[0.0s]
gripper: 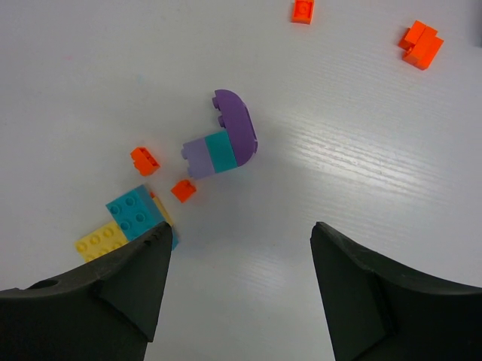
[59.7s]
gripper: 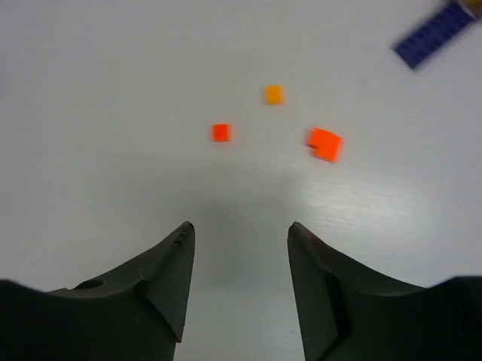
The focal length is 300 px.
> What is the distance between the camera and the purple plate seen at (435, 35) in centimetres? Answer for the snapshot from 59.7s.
26.5 centimeters
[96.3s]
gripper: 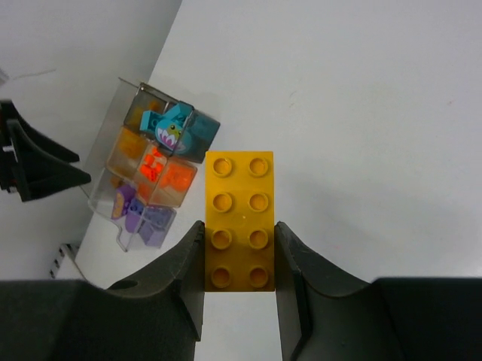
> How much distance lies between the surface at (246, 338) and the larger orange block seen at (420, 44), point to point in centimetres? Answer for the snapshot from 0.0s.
29.9 centimeters
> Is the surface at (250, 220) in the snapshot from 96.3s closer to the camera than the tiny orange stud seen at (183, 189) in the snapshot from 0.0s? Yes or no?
yes
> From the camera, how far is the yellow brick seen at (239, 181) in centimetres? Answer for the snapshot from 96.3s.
13.5 centimeters
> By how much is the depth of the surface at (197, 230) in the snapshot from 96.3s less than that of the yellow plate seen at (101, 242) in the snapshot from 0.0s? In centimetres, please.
14.8 centimeters
